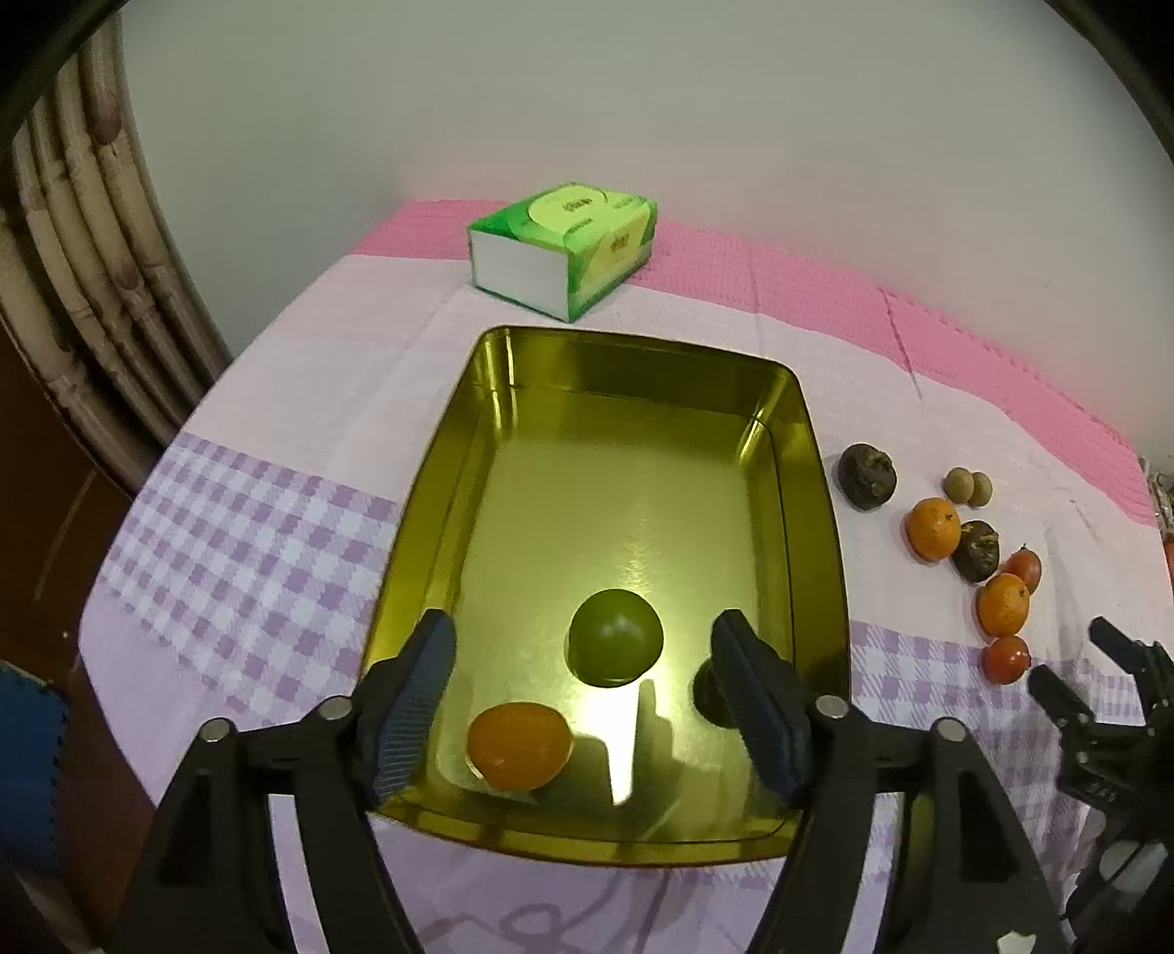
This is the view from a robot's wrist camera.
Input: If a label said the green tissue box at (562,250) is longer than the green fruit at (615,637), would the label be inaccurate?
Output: no
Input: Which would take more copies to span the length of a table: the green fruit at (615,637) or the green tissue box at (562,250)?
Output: the green fruit
